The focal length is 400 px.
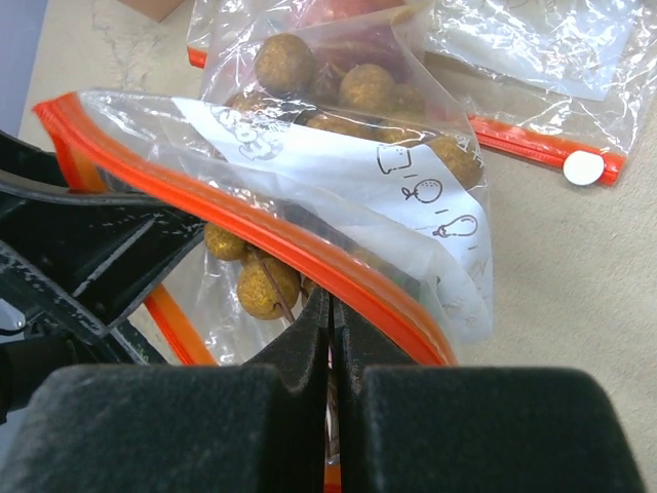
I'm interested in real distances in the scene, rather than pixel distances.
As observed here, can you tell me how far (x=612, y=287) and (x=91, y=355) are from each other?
42.5cm

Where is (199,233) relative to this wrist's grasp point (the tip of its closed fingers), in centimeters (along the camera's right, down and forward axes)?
(-6.6, -2.5, 4.9)

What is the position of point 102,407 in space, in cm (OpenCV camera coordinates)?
(-1.9, 1.3, 3.3)

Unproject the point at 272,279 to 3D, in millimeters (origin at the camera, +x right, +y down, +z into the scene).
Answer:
(-26, 11, 165)

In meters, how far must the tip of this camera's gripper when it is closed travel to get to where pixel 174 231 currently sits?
0.091

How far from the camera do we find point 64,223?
0.529ft

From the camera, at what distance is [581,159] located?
0.601ft

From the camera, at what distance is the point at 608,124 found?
0.182 metres

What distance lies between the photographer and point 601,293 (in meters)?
0.184

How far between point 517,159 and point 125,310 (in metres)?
0.202

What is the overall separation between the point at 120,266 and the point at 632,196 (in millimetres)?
231

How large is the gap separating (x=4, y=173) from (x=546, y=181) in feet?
0.760

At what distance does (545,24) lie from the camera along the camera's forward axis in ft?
0.639

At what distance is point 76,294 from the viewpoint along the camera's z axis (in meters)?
0.168

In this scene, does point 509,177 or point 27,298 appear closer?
point 27,298

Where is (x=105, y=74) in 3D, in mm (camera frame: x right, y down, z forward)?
(-226, -174, 391)

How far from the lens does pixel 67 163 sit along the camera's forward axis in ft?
0.572

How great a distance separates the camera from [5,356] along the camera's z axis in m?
0.347

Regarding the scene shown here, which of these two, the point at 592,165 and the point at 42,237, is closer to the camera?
the point at 42,237

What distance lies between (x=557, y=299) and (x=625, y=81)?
10.3 centimetres

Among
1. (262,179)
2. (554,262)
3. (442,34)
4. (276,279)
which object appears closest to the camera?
(262,179)

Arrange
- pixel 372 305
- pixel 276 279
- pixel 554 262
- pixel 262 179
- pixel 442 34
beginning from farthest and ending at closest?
pixel 442 34
pixel 554 262
pixel 276 279
pixel 262 179
pixel 372 305

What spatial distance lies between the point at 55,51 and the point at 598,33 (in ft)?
1.690

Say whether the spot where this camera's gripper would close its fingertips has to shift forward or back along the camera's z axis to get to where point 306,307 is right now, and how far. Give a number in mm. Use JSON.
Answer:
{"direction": "back", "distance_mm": 29}

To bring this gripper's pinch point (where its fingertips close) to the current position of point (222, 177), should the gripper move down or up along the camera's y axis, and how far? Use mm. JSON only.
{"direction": "up", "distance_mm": 44}

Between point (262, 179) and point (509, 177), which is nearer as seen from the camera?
point (262, 179)

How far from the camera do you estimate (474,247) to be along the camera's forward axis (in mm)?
143
